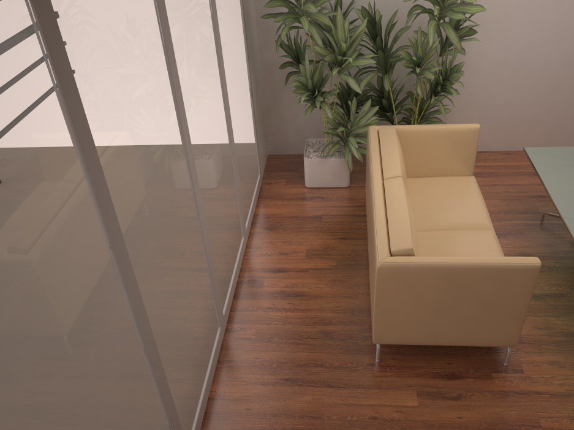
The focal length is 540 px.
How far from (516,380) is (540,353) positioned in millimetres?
294

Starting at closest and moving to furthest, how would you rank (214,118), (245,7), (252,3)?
(214,118) → (245,7) → (252,3)

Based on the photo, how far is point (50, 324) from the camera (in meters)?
1.51

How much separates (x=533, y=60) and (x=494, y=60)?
0.35 meters

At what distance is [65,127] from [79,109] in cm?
10

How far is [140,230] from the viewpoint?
2.19 metres

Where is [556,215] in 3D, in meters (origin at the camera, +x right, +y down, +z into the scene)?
(2.18, 0.01, 4.41)

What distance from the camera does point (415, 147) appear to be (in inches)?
172

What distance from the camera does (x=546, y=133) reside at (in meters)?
5.44

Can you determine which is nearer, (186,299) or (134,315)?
(134,315)

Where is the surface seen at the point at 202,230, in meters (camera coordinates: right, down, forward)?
(-0.49, 0.09, 3.11)

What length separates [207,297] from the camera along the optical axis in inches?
127

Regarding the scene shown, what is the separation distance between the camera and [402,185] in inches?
138

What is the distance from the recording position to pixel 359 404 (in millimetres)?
3101

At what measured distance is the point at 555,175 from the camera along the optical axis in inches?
159

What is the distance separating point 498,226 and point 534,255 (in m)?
0.42

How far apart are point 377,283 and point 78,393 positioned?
70.4 inches

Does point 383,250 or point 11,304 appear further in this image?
point 383,250

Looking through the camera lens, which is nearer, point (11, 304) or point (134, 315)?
point (11, 304)

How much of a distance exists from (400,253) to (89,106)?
1.84 metres

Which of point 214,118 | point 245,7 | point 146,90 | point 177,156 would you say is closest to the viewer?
point 146,90

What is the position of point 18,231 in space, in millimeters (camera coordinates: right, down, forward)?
(-685, 42, 1375)

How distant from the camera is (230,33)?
3.96 metres
